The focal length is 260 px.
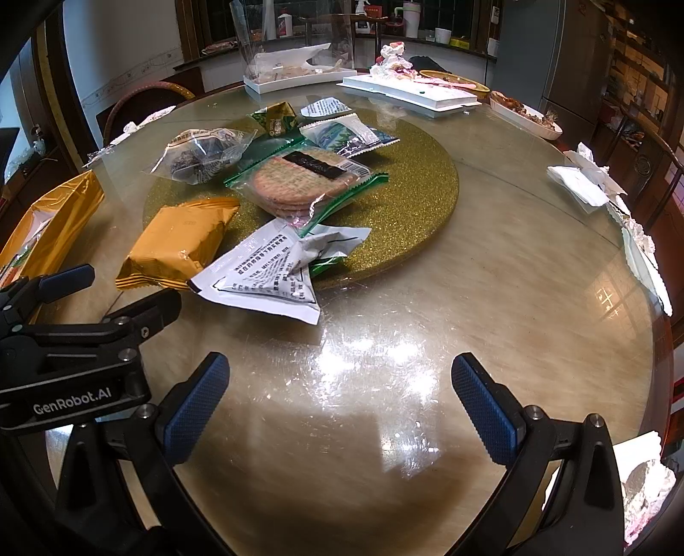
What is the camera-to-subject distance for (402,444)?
0.117 meters

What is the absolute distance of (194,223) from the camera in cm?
13.6

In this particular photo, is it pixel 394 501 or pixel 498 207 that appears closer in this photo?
pixel 394 501

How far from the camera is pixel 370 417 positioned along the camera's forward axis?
0.415ft

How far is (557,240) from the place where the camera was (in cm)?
20.0

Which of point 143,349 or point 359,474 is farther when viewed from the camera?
point 143,349

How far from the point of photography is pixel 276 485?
10.4cm

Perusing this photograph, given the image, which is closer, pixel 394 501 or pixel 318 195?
pixel 394 501

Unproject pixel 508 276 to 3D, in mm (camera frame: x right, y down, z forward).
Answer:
(133, -5, 175)

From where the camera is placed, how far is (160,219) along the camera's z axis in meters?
0.133

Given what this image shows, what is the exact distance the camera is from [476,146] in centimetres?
29.8

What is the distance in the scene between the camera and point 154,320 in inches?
3.92

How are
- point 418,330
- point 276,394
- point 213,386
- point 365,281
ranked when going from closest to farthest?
1. point 213,386
2. point 276,394
3. point 418,330
4. point 365,281

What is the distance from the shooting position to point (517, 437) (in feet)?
0.179

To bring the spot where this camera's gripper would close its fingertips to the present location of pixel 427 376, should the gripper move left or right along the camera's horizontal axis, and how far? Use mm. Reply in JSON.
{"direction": "right", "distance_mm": 49}

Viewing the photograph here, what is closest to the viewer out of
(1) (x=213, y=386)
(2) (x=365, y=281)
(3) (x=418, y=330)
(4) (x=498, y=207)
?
(1) (x=213, y=386)

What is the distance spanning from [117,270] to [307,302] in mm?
211

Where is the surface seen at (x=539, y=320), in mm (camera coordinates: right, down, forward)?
(149, 28, 153)

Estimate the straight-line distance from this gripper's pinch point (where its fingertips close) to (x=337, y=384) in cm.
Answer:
2.1

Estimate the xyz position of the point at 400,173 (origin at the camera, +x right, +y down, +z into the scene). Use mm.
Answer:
(55, -96, 216)

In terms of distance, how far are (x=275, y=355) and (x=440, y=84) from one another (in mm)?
567

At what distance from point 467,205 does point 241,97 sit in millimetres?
519

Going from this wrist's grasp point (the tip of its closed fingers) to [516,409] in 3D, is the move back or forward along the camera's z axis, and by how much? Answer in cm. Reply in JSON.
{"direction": "back", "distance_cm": 6.5}

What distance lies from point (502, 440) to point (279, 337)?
0.129 m

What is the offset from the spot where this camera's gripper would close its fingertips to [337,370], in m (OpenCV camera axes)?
(-0.002, 0.013, 0.013)

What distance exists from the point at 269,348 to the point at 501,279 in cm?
17.2

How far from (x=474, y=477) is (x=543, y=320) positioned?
123 millimetres
